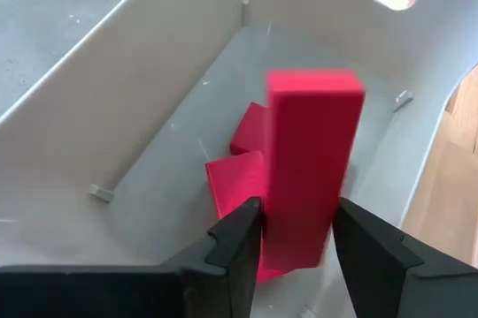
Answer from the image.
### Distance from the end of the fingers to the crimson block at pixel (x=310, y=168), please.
~3.1 cm.

